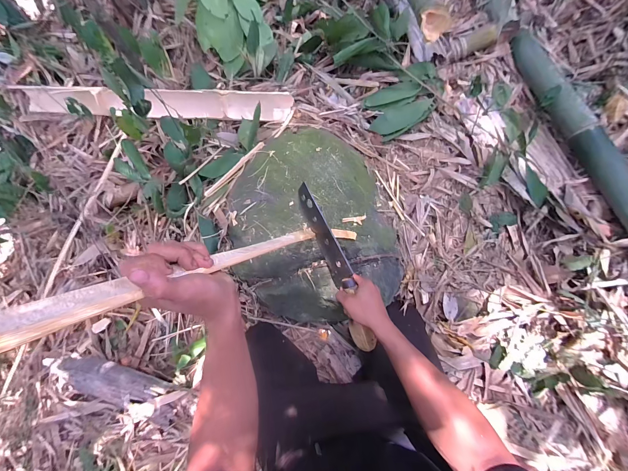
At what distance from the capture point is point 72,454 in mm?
812

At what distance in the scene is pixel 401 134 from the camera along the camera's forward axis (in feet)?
2.858

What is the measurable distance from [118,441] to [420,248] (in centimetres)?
106.1

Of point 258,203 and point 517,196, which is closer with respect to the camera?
point 258,203

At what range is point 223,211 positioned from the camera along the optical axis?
0.751 metres

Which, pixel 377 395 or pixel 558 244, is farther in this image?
pixel 558 244

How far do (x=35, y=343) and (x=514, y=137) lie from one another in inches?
73.08

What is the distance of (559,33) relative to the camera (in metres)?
0.943

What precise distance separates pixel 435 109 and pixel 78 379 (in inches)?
55.14

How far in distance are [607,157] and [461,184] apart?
14.49 inches

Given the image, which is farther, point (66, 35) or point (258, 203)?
point (66, 35)

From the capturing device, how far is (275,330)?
0.798 metres

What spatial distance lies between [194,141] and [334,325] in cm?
63.0

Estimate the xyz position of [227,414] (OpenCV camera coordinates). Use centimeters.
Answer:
(-10.8, 22.2, 33.7)

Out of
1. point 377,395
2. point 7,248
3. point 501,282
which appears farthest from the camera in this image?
point 7,248

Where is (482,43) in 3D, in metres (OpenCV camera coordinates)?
(0.579, -0.659, 0.933)

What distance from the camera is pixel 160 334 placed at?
0.948 metres

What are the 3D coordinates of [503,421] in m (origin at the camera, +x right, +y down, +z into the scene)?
(0.511, 0.502, 0.734)

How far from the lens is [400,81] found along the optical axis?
87.7 centimetres

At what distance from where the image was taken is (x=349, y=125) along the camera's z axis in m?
0.871

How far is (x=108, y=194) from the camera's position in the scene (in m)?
0.909

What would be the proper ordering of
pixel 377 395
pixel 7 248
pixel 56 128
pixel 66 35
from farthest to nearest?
1. pixel 7 248
2. pixel 66 35
3. pixel 56 128
4. pixel 377 395

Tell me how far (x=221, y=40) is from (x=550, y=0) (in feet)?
3.939
